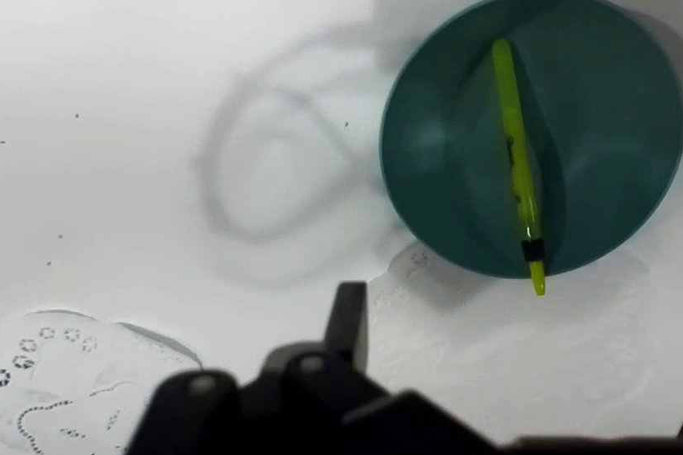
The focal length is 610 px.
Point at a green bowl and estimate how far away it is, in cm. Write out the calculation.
Location: (597, 76)
Edge pixels: (424, 242), (640, 26)
Apparent size = √((640 - 424)² + (242 - 26)²) = 305 px
Real size ≈ 17.2 cm
Distance = focal length × real size / apparent size = 610 × 17.2 / 305 = 34.4 cm
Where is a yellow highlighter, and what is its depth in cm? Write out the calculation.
Location: (501, 47)
Edge pixels: (500, 38), (541, 294)
Apparent size = √((541 - 500)² + (294 - 38)²) = 259 px
Real size ≈ 16.6 cm
Distance = focal length × real size / apparent size = 610 × 16.6 / 259 = 39.1 cm
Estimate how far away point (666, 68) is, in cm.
33.5
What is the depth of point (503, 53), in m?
0.378
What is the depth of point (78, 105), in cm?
38.8
